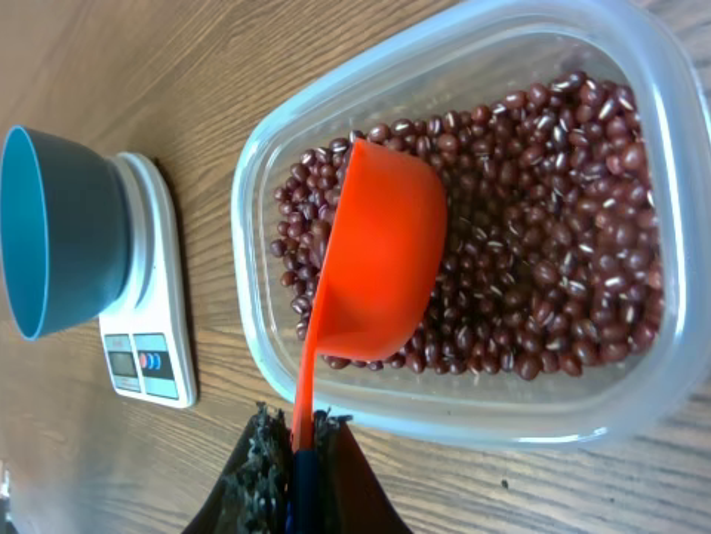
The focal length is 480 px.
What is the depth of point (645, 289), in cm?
12.8
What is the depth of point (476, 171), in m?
0.169
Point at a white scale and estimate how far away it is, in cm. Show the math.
Location: (144, 331)
Edge pixels: (123, 153), (153, 400)
Size in the image = sqrt((153 - 123)^2 + (400 - 153)^2) = 249 px
Physical size ≈ 21.2 cm
Distance from the camera = focal length * physical size / size in the image = 480 * 21.2 / 249 = 40.9 cm
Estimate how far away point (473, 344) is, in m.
0.161
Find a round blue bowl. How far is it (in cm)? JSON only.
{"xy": [61, 199], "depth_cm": 32.2}
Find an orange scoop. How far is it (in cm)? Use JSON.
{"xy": [387, 235], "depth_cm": 11.5}
